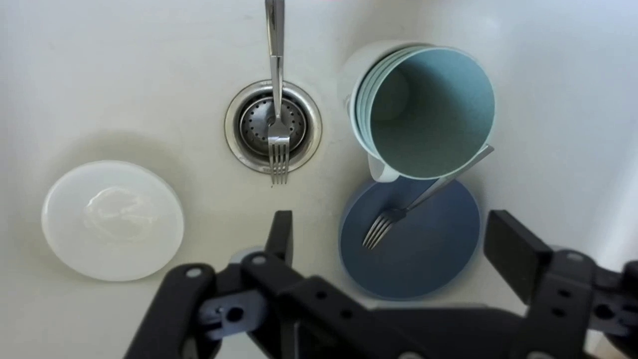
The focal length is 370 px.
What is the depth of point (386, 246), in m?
0.488
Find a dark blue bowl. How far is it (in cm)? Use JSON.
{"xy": [423, 249], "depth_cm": 48.0}
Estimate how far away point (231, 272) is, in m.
0.117
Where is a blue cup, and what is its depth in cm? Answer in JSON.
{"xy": [433, 112], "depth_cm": 31.7}
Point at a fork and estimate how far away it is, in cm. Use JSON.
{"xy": [381, 230], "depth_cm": 48.2}
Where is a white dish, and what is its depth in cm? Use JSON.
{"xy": [113, 220], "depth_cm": 41.2}
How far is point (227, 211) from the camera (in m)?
0.455
